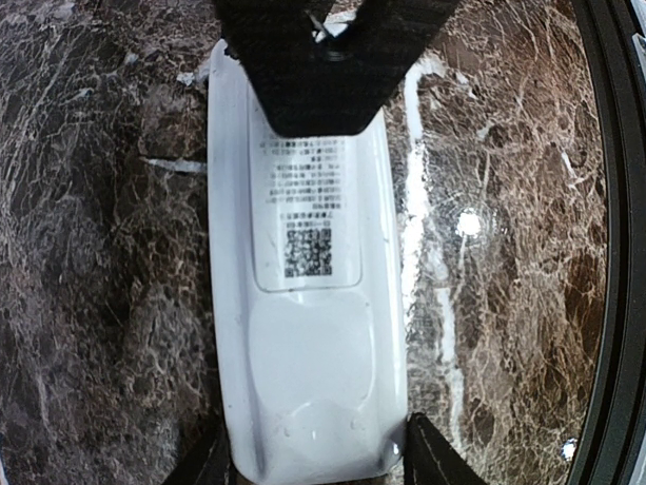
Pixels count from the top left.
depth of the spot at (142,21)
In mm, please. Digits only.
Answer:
106
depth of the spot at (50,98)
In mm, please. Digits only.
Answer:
98
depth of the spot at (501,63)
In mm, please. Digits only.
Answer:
124
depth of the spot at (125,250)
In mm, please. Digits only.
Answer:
97
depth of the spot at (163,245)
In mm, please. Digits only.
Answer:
99
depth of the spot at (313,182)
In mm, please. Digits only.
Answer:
79
